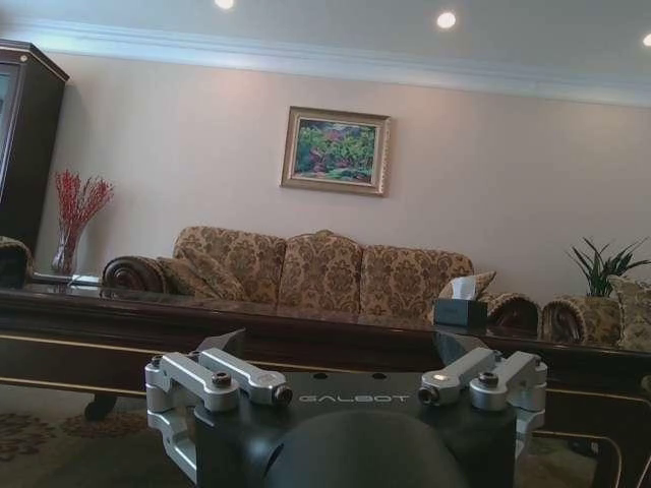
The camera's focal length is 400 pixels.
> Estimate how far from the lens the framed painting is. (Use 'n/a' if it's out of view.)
10.0 feet
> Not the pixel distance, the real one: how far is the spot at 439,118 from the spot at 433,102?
0.5 feet
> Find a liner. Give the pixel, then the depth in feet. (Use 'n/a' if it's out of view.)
n/a
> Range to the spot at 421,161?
10.0 feet
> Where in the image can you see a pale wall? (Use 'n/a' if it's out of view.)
184,153
